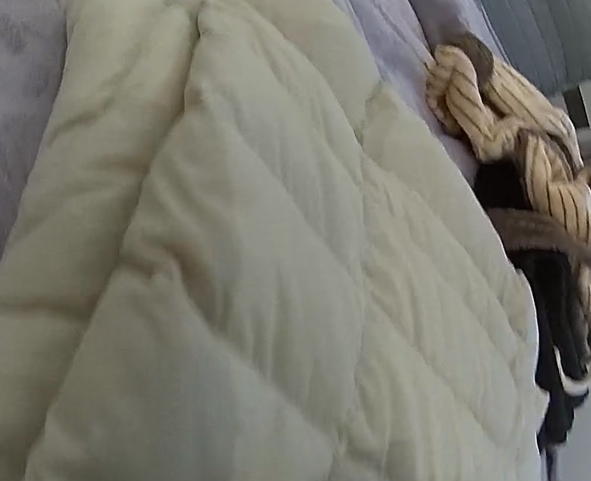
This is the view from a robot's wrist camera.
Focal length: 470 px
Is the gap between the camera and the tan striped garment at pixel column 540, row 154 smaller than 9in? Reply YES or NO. NO
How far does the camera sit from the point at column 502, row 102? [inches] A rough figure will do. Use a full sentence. Along the camera's viewing axis, the point at column 502, row 102 is 26in out.
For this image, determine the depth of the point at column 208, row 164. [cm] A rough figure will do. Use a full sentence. In camera coordinates, the point at column 208, row 164 has a depth of 10cm.
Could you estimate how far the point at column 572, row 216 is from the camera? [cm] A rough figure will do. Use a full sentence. From the lens, the point at column 572, row 216 is about 51cm away.
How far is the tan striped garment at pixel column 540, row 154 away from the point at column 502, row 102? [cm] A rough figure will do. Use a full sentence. Measured point to point, the tan striped garment at pixel column 540, row 154 and the point at column 502, row 102 are 15cm apart.
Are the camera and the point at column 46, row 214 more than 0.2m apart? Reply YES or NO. NO
